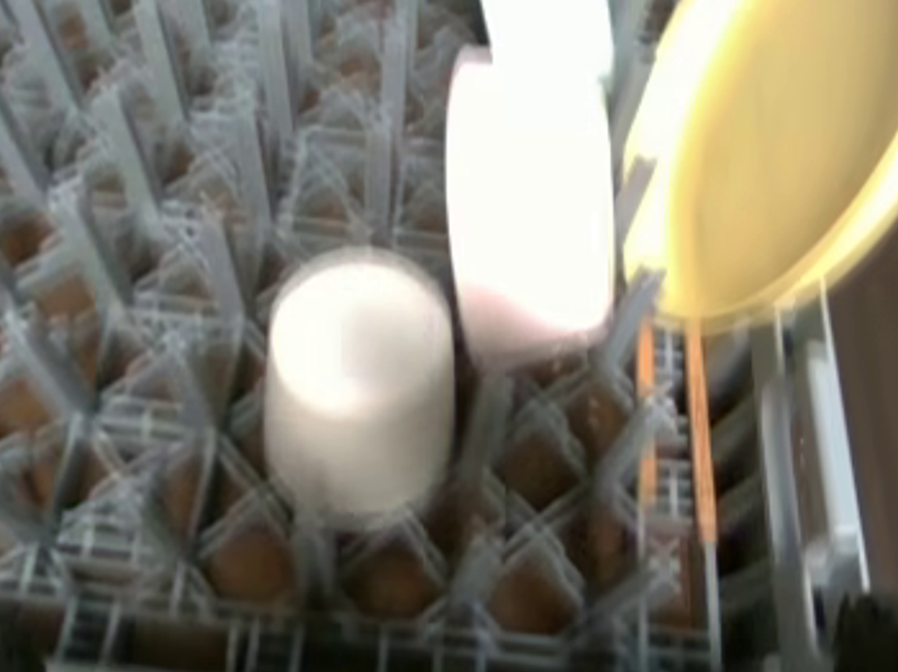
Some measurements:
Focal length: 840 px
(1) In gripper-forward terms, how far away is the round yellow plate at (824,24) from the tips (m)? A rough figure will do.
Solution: 0.27 m
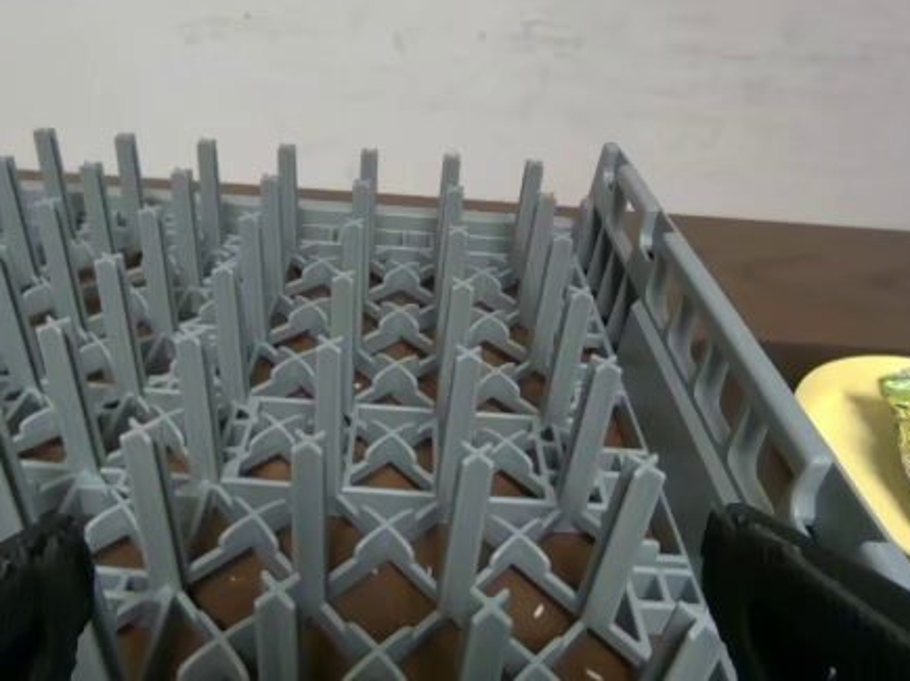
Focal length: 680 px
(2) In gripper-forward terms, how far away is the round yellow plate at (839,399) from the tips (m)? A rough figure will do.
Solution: 0.25 m
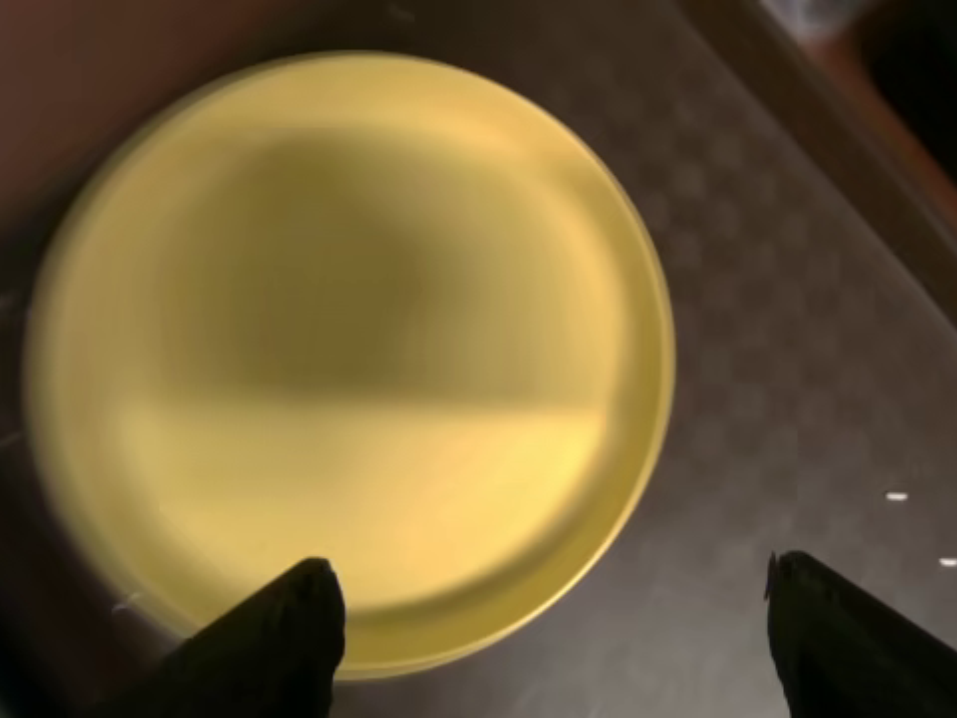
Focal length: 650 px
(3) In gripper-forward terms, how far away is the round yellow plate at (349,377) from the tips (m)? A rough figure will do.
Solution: 0.11 m
